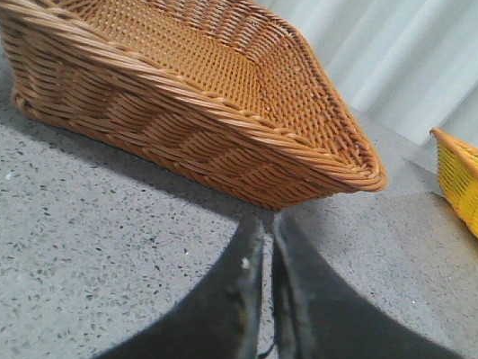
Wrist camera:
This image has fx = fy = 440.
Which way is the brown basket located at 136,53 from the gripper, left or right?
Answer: left
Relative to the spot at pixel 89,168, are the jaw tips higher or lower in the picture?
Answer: lower
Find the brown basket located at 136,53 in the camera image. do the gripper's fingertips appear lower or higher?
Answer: lower
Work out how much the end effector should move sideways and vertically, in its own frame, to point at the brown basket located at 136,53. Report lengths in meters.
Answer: left: 0.058 m / up: 0.039 m
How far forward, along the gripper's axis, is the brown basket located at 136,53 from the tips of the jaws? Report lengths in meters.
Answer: 0.107 m
